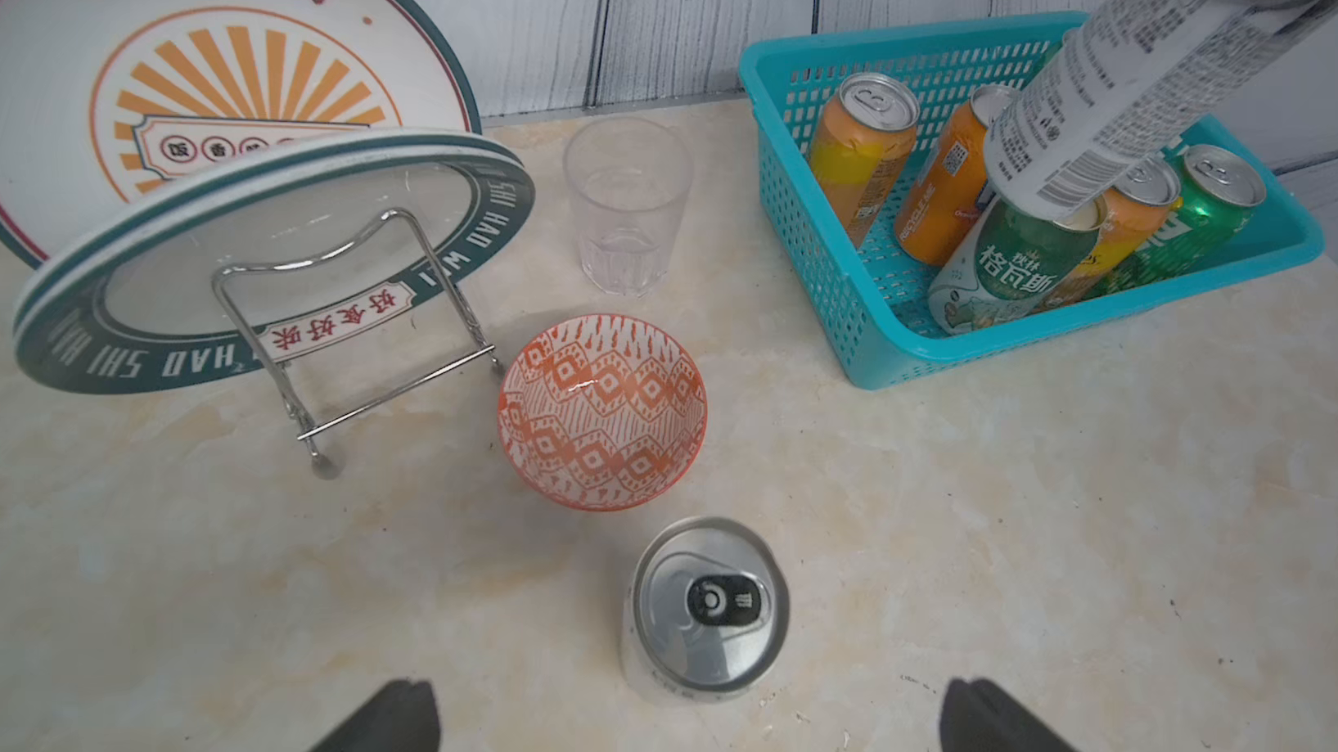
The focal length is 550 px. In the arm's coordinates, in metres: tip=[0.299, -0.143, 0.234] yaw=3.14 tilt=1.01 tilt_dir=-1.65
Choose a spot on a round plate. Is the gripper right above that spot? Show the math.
Round plate: at (155, 38)
Spot straight below the gripper: (619, 720)
Gap right in the image ≈ -0.197 m
Gap up in the image ≈ 0.212 m
Image right, in the arm's axes = (cos(yaw), sin(yaw)) = (cos(3.14), sin(3.14)) = (-1.000, 0.002)
Image up, in the arm's axes = (-sin(yaw), cos(yaw)) = (-0.002, -1.000)
Move = gap right × image right + gap up × image up = -0.197 × (-1.000, 0.002) + 0.212 × (-0.002, -1.000) = (0.197, -0.212) m
Goal = tip + move = (0.299, -0.143) + (0.197, -0.212) = (0.496, -0.355) m
Distance to move = √(0.197² + (-0.212)²) = 0.289 m
Lined up (within 0.02 m)? 0.289 ≥ 0.02, so no
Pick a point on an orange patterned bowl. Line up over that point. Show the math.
Orange patterned bowl: at (601, 413)
Spot straight below the gripper: (619, 720)
Gap right in the image ≈ -0.019 m
Gap up in the image ≈ 0.158 m
Image right, in the arm's axes = (cos(yaw), sin(yaw)) = (cos(3.14), sin(3.14)) = (-1.000, 0.002)
Image up, in the arm's axes = (-sin(yaw), cos(yaw)) = (-0.002, -1.000)
Move = gap right × image right + gap up × image up = -0.019 × (-1.000, 0.002) + 0.158 × (-0.002, -1.000) = (0.019, -0.158) m
Goal = tip + move = (0.299, -0.143) + (0.019, -0.158) = (0.318, -0.301) m
Distance to move = √(0.019² + (-0.158)²) = 0.159 m
Lined up before moving (within 0.02 m)? 0.159 ≥ 0.02, so no
